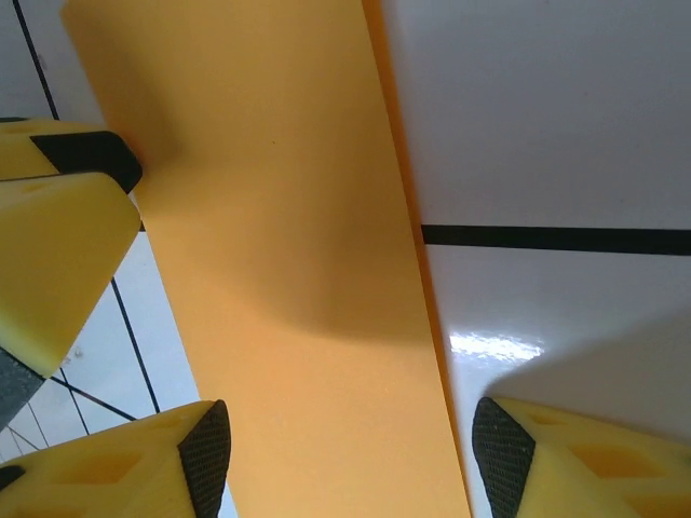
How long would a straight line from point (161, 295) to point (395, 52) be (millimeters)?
116 mm

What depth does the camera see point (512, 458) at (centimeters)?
7.6 cm

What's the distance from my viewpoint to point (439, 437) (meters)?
0.101 m

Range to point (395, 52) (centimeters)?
7.5 cm

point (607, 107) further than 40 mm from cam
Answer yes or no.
Yes

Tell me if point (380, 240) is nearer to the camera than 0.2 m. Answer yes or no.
Yes

